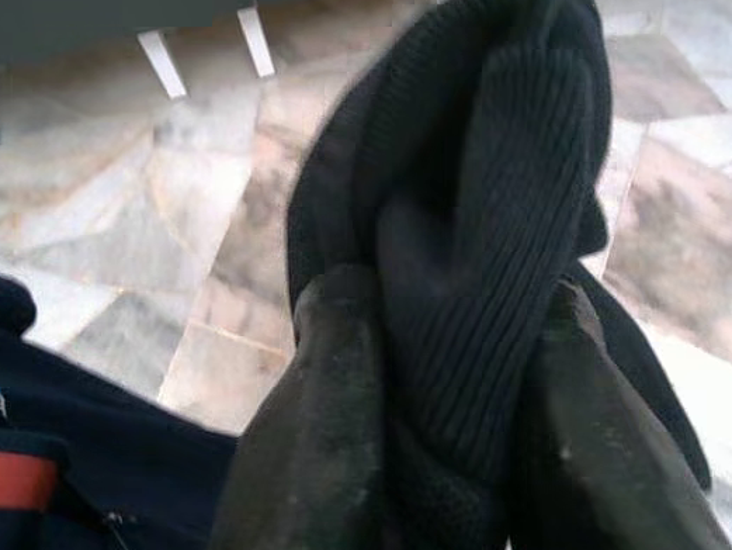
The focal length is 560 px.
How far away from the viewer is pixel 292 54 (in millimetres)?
1233

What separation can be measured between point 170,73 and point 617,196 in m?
0.886

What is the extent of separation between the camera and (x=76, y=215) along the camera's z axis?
105.9 cm

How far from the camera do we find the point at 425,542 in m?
0.061

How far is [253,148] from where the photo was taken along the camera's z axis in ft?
3.617

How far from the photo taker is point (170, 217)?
1.035m

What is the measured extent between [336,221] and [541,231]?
42mm

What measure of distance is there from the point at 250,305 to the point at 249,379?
0.125 m

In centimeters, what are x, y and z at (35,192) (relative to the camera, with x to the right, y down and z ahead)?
(-63.0, -15.8, 110.1)

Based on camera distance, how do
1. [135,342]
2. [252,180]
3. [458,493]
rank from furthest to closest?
[252,180] > [135,342] > [458,493]

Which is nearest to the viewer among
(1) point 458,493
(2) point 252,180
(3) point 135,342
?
(1) point 458,493

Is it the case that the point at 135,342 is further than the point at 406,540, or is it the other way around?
the point at 135,342

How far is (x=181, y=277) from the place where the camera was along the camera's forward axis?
0.964 m

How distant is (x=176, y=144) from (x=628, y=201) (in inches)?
33.73

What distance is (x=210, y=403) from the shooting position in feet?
2.771

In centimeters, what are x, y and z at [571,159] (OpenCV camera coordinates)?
(2.3, -1.3, 6.3)

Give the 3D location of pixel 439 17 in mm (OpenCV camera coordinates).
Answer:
(10, -33, 73)

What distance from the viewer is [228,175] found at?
1075 mm

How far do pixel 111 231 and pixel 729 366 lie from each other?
1035 millimetres

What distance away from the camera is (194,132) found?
1.141m

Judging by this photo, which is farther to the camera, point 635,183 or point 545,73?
point 635,183

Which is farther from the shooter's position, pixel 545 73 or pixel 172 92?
pixel 172 92
